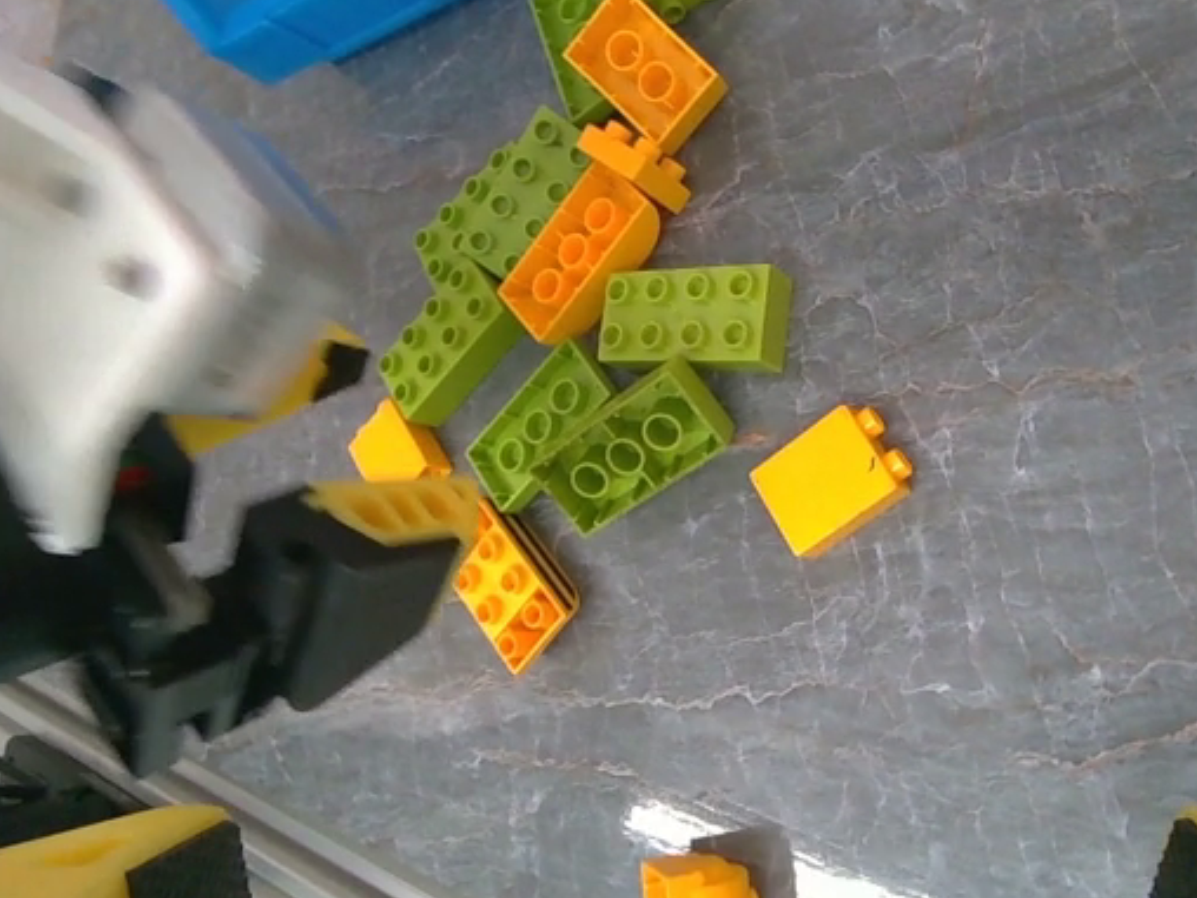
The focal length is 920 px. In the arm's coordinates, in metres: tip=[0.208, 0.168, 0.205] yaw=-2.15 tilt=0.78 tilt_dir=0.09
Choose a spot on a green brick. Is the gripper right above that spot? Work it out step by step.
Green brick: at (668, 425)
Spot straight below the gripper: (1058, 704)
Error right in the image ≈ -0.118 m
Error up in the image ≈ 0.089 m
Image right, in the arm's axes = (cos(yaw), sin(yaw)) = (cos(-2.15), sin(-2.15)) = (-0.547, -0.837)
Image up, in the arm's axes = (-sin(yaw), cos(yaw)) = (0.837, -0.547)
Move = error right · image right + error up · image up = -0.118 · (-0.547, -0.837) + 0.089 · (0.837, -0.547) = (0.139, 0.050) m
New position = tip + move = (0.208, 0.168) + (0.139, 0.050) = (0.347, 0.218) m
Distance to move = √(0.139² + 0.050²) = 0.148 m
Lined up (within 0.02 m)? 0.148 ≥ 0.02, so no
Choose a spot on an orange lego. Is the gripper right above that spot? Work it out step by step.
Orange lego: at (625, 50)
Spot straight below the gripper: (1058, 704)
Error right in the image ≈ -0.126 m
Error up in the image ≈ 0.220 m
Image right, in the arm's axes = (cos(yaw), sin(yaw)) = (cos(-2.15), sin(-2.15)) = (-0.547, -0.837)
Image up, in the arm's axes = (-sin(yaw), cos(yaw)) = (0.837, -0.547)
Move = error right · image right + error up · image up = -0.126 · (-0.547, -0.837) + 0.220 · (0.837, -0.547) = (0.253, -0.015) m
New position = tip + move = (0.208, 0.168) + (0.253, -0.015) = (0.461, 0.153) m
Distance to move = √(0.253² + (-0.015)²) = 0.253 m
Lined up (within 0.02 m)? 0.253 ≥ 0.02, so no
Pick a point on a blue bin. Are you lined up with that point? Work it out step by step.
Blue bin: at (274, 8)
Spot straight below the gripper: (1058, 704)
Error right in the image ≈ -0.286 m
Error up in the image ≈ 0.278 m
Image right, in the arm's axes = (cos(yaw), sin(yaw)) = (cos(-2.15), sin(-2.15)) = (-0.547, -0.837)
Image up, in the arm's axes = (-sin(yaw), cos(yaw)) = (0.837, -0.547)
Move = error right · image right + error up · image up = -0.286 · (-0.547, -0.837) + 0.278 · (0.837, -0.547) = (0.389, 0.087) m
New position = tip + move = (0.208, 0.168) + (0.389, 0.087) = (0.597, 0.255) m
Distance to move = √(0.389² + 0.087²) = 0.399 m
Lined up (within 0.02 m)? 0.399 ≥ 0.02, so no
